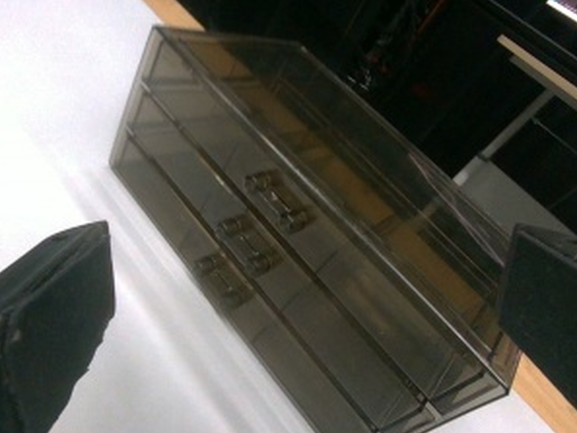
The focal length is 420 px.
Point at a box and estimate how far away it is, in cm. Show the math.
Pixel: (335, 243)
Edge pixels: (157, 27), (471, 407)
Apparent span = sqrt((471 - 157)^2 + (407 - 27)^2) = 493 px
True span: about 23.3 cm
Depth = focal length * true span / apparent span = 420 * 23.3 / 493 = 19.8 cm
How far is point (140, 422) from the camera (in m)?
0.188
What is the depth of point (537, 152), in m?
1.524
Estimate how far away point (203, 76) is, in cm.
21.5
